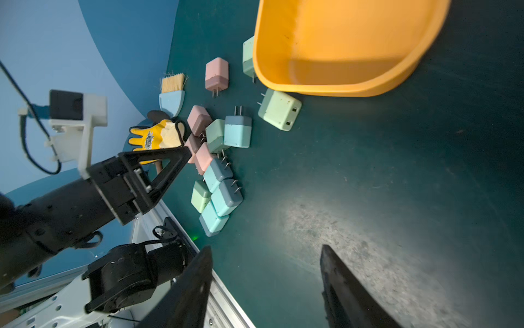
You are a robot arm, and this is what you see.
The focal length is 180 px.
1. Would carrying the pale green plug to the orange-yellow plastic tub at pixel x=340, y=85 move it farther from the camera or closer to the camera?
closer
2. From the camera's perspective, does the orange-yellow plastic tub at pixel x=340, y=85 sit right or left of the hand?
right
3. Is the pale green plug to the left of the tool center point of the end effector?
no
